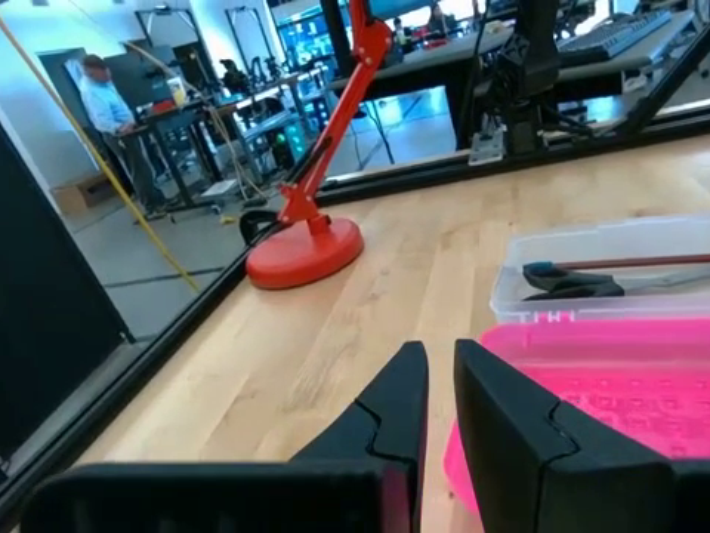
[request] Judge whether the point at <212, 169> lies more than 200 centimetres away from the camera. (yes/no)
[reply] yes
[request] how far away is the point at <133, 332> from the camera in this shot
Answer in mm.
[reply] The camera sees the point at <133, 332> at a depth of 2604 millimetres.
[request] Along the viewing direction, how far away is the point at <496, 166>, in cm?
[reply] The point at <496, 166> has a depth from the camera of 71 centimetres.
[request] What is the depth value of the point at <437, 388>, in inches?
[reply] The point at <437, 388> sits 13 inches from the camera.
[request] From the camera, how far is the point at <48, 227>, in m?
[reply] The z-distance from the camera to the point at <48, 227> is 2.40 metres.
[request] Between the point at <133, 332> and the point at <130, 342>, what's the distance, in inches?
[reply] The 3D distance between the point at <133, 332> and the point at <130, 342> comes to 2 inches.
